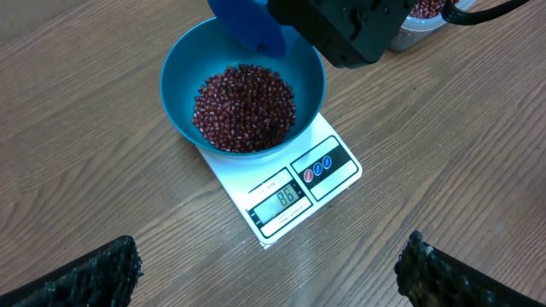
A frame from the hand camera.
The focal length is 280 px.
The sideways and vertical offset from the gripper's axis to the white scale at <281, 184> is 1.0 cm right and 10.4 cm down.
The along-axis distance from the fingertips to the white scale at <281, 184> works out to 20.7 cm.
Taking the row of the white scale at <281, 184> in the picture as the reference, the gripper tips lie below it.
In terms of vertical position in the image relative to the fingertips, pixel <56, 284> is further down.
